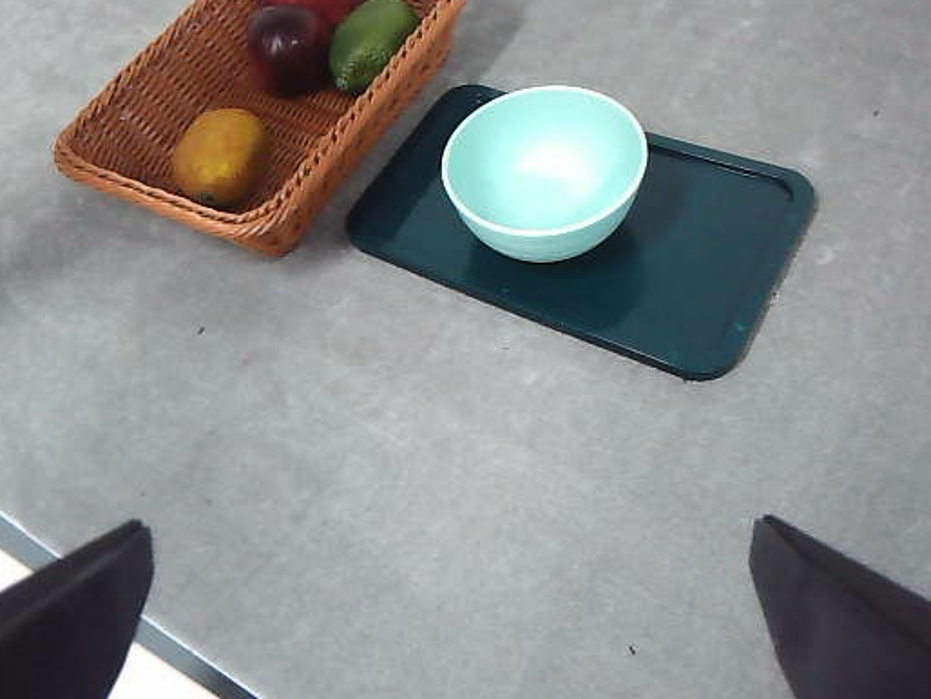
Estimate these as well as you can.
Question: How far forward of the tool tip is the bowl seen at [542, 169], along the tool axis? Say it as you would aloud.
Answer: seventeen inches

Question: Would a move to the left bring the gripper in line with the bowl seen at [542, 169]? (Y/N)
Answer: N

